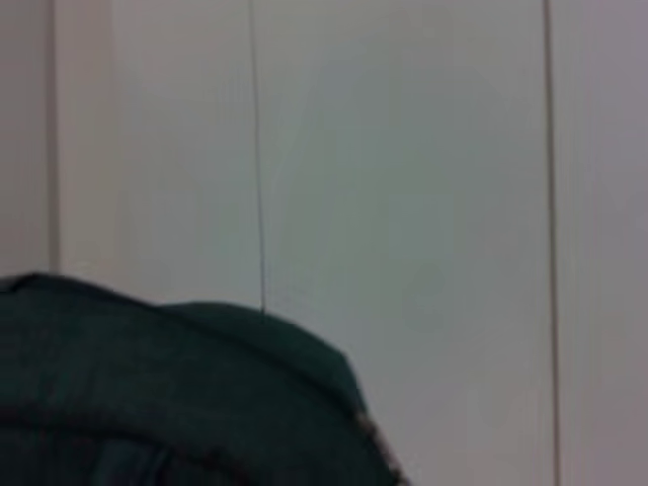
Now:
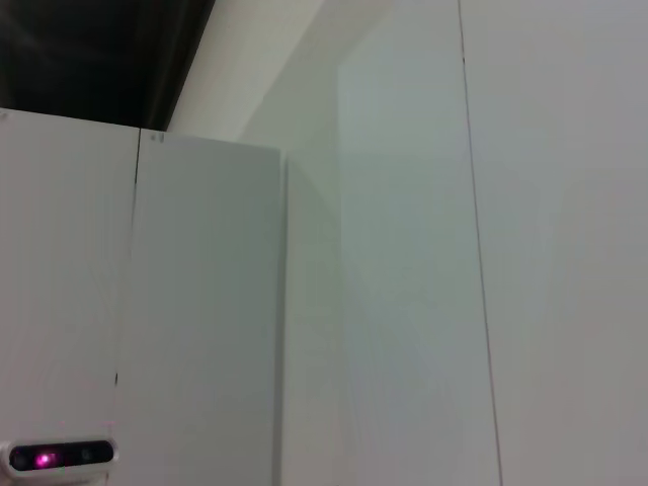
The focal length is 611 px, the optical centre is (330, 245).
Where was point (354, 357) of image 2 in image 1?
[126, 150]
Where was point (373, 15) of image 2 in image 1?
out of view
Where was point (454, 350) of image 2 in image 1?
[222, 139]
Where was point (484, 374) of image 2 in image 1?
[249, 161]
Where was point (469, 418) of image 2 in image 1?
[234, 204]
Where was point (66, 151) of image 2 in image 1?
out of view
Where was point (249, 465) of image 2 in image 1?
[18, 265]
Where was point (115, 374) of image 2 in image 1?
out of view
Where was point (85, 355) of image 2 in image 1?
out of view
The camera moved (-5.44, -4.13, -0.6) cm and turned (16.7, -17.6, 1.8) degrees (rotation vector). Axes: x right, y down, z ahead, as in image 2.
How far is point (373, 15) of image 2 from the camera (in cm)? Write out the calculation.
In image 1: out of view, so can't triangulate
Estimated depth ≈ 119.4 cm
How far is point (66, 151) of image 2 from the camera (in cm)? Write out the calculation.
In image 1: out of view, so can't triangulate
Estimated depth ≈ 151.8 cm
